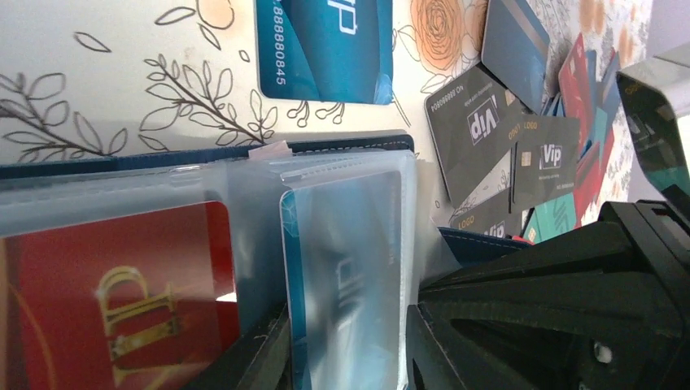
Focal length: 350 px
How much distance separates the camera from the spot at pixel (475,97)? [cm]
16.9

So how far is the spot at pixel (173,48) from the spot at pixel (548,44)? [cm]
23.3

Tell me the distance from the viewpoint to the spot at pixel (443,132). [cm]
15.3

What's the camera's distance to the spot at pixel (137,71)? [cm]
7.3

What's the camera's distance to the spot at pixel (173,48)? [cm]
7.7

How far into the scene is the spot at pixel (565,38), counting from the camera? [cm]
24.9

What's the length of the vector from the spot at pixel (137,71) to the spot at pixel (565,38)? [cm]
28.0

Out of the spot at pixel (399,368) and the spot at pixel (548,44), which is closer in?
spot at pixel (399,368)

